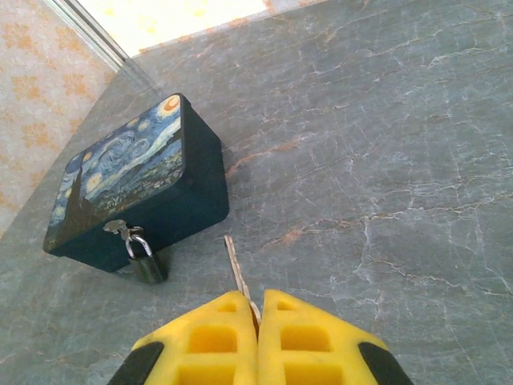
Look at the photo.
**Question:** How much distance separates the camera from the tin at column 136, row 188?
**Answer:** 27.3cm

**Question:** How much distance separates the camera from the padlock at column 147, row 263?
**Answer:** 29.5cm

**Question:** What's the biggest dimension of the tin at column 136, row 188?
**Answer:** 20.5cm

**Question:** how far apart the tin at column 136, row 188 and the padlock at column 147, row 263
**Answer:** 7.4cm

